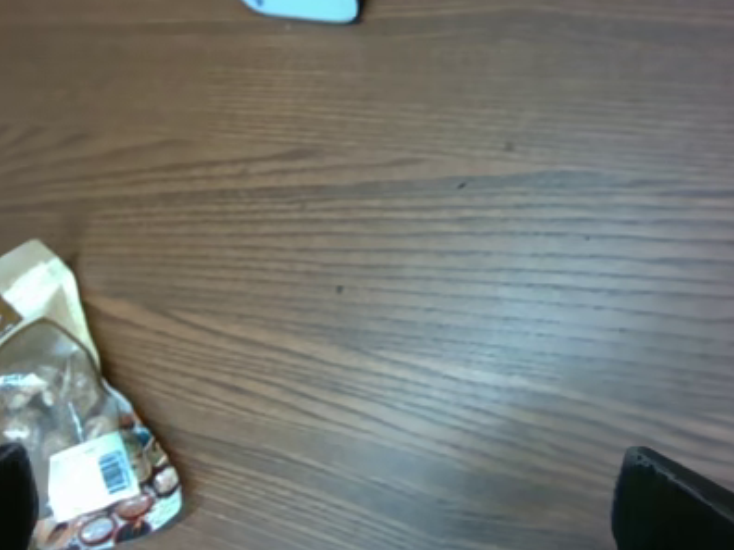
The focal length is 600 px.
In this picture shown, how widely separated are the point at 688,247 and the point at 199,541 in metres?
0.327

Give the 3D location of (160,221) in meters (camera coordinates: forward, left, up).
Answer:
(0.411, 0.145, 0.038)

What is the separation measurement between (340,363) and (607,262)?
0.527 feet

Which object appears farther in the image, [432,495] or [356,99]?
[356,99]

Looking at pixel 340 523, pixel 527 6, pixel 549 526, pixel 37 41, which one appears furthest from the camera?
pixel 37 41

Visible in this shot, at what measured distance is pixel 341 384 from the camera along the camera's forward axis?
36.1cm

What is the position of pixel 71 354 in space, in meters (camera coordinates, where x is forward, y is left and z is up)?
(0.377, 0.192, -0.052)

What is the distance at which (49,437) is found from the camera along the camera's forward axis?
1.175 ft

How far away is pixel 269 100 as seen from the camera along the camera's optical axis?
16.01 inches

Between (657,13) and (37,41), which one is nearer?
(657,13)

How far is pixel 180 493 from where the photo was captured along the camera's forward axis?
1.170 ft

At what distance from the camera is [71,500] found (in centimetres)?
34.6

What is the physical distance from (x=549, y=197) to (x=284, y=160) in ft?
0.551

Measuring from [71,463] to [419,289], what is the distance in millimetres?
234

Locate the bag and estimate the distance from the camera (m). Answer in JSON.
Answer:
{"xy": [12, 389], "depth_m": 0.362}

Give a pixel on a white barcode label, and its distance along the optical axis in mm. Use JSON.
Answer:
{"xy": [97, 471], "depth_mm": 349}

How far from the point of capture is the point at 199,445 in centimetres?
37.6

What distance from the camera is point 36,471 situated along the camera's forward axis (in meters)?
0.354

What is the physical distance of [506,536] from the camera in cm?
32.5
